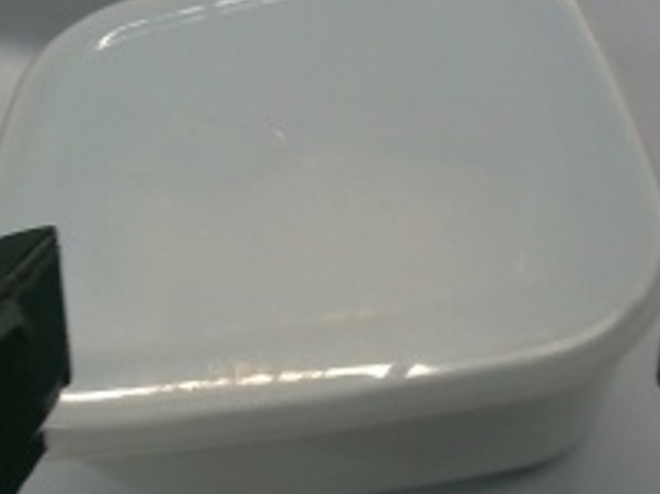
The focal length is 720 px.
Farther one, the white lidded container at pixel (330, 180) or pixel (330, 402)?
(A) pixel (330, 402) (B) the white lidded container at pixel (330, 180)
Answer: B
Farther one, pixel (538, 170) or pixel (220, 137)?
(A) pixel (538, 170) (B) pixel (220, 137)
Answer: B
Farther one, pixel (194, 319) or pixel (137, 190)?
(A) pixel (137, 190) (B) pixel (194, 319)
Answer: A
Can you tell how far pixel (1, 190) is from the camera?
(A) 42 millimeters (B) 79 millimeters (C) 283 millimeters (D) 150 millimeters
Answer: D
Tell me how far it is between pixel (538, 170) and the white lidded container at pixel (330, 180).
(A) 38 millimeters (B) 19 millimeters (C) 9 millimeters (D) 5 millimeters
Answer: A
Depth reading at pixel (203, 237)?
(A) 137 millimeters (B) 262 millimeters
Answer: A
